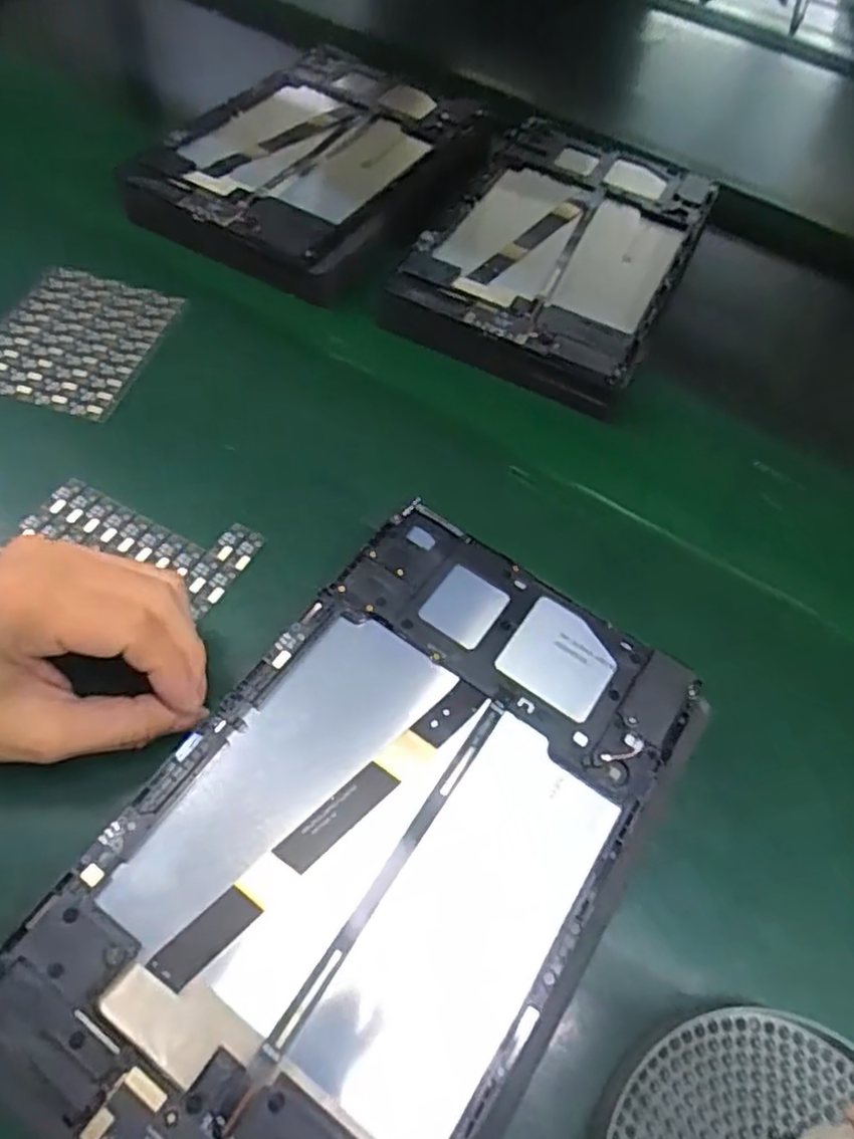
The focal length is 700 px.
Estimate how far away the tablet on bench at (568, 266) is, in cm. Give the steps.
Endpoints: (401, 262), (639, 363)
Physical size ≈ 16.9 cm
Apparent size = √((639 − 401)² + (363 − 262)²) = 259 px
Distance from the camera = focal length × physical size / apparent size = 700 × 16.9 / 259 = 45.7 cm
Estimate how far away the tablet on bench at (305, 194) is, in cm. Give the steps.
Endpoints: (122, 200), (490, 119)
Physical size ≈ 25.7 cm
Apparent size = √((490 − 122)² + (200 − 119)²) = 377 px
Distance from the camera = focal length × physical size / apparent size = 700 × 25.7 / 377 = 47.7 cm
